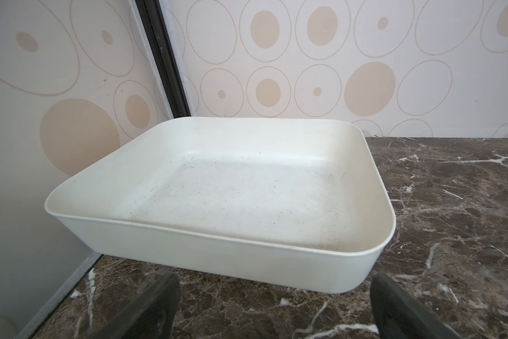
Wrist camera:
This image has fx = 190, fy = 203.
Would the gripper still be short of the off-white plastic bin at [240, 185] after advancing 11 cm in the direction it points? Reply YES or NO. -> YES.
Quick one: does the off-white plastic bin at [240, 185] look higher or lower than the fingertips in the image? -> Higher.
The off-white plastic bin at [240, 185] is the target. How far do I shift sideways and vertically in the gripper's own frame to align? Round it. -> 0.06 m to the left; 0.08 m down.
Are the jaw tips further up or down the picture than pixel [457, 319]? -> Up.
